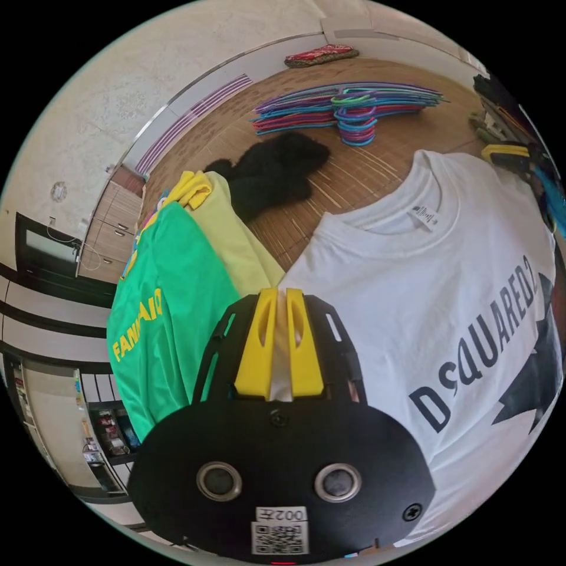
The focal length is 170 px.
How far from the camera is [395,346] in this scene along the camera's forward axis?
157mm

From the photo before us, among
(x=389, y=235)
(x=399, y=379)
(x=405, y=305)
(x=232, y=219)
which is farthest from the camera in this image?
(x=232, y=219)

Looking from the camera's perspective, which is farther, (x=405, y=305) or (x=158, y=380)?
(x=158, y=380)

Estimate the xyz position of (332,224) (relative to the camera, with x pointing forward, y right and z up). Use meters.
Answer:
(0.239, 0.071, 0.095)

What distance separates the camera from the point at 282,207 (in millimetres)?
307

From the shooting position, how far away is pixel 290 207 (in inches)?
11.81

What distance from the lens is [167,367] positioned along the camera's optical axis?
0.224m

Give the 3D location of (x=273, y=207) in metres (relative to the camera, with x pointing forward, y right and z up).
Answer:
(0.314, -0.026, 0.160)

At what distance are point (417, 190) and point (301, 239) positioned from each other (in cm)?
22.7

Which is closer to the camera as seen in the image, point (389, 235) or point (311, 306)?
point (311, 306)

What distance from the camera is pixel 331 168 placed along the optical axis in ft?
0.941

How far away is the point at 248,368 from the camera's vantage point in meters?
0.067

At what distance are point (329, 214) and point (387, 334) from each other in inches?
7.86

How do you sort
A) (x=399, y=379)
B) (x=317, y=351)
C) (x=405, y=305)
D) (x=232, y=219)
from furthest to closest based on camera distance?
(x=232, y=219) → (x=405, y=305) → (x=399, y=379) → (x=317, y=351)

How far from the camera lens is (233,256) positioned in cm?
23.6

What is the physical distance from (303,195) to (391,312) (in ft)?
0.824

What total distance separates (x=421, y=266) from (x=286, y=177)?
26.4cm

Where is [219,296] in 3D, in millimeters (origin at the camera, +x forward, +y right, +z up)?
(209, -89, -13)

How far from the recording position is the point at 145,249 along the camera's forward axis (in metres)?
0.318

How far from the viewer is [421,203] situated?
0.195m

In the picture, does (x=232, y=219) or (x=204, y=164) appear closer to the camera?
(x=232, y=219)

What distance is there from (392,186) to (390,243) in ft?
0.424

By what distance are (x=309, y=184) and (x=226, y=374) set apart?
0.337 m
